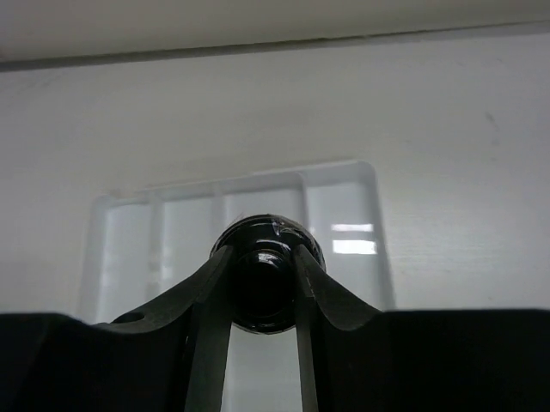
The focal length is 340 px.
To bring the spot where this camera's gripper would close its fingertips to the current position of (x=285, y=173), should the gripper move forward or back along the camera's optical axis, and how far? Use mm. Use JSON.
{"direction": "forward", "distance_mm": 225}

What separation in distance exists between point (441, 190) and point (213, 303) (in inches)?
13.77

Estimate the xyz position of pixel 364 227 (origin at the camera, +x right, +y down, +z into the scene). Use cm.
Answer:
(9.7, 2.1, 37.4)

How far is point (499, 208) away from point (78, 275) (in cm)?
49.2

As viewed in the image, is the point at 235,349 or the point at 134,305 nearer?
the point at 235,349

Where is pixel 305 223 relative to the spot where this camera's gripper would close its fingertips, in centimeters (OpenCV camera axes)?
(3.8, -0.2, 23.4)

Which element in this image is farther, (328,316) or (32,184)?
(32,184)

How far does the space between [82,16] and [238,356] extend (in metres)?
0.49

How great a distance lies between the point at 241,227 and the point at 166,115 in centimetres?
36.0

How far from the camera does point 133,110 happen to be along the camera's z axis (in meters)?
0.48

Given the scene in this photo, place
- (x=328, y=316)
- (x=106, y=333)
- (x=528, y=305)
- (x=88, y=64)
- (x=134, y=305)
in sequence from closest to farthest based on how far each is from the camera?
(x=106, y=333) → (x=328, y=316) → (x=528, y=305) → (x=134, y=305) → (x=88, y=64)

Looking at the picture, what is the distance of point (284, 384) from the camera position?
0.34 metres

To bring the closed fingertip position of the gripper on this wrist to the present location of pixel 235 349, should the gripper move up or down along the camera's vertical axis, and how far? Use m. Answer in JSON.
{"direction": "down", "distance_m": 0.129}

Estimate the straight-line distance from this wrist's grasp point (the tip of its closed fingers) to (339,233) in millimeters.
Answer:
239

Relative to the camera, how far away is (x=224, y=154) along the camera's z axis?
0.43 meters

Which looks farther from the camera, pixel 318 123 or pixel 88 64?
pixel 88 64

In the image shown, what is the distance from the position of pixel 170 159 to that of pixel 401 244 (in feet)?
0.99

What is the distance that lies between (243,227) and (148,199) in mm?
298

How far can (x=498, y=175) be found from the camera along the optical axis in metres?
0.37

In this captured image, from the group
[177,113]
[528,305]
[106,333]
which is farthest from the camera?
[177,113]

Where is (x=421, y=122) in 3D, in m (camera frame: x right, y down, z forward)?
(0.174, -0.104, 0.405)

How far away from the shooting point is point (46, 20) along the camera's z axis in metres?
0.47

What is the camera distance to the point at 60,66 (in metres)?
0.54

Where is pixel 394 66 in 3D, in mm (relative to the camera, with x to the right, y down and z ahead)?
(152, -184, 437)

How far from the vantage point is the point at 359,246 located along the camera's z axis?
1.209ft

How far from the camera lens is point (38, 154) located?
0.48 meters

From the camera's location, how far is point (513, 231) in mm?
350
